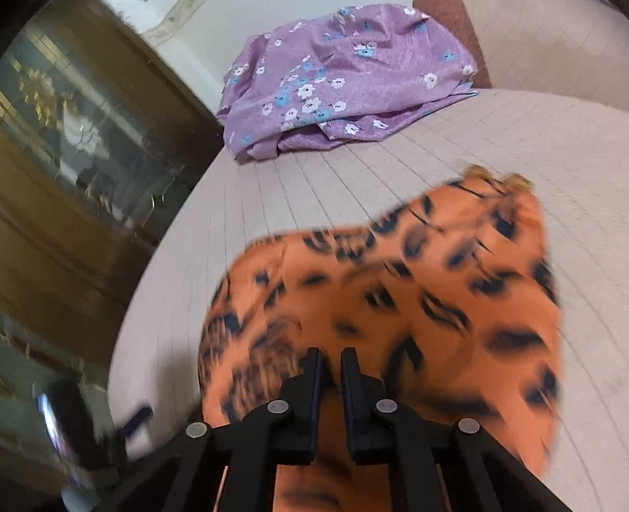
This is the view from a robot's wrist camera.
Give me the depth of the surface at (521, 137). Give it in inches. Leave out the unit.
8.4
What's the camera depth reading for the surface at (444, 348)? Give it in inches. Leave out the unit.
4.3
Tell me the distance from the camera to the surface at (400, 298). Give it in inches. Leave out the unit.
5.6
